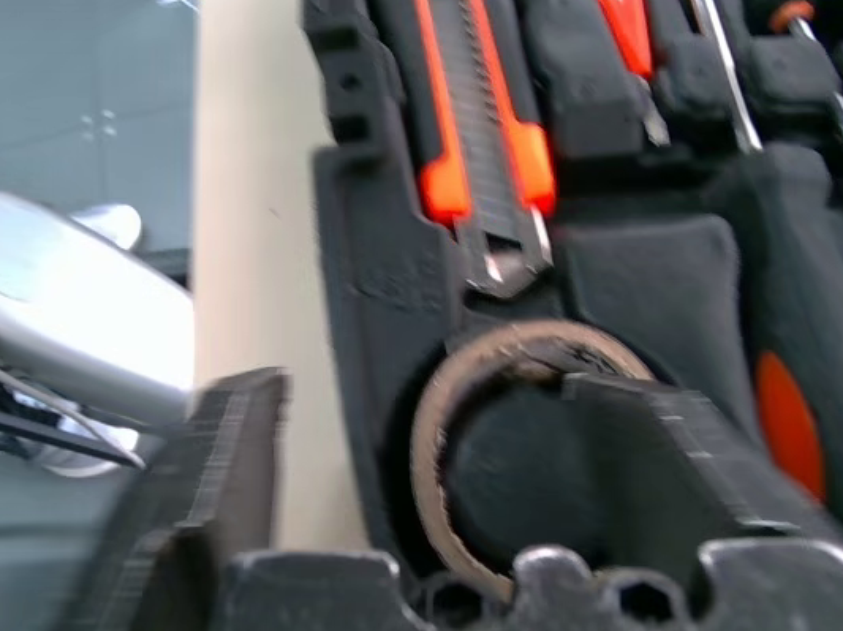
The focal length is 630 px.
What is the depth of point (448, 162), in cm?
13.9
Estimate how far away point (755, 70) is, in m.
0.14
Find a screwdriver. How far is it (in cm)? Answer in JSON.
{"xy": [487, 185], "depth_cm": 13.8}
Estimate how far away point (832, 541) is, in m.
0.07
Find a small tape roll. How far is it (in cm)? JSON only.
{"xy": [527, 351], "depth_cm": 11.7}
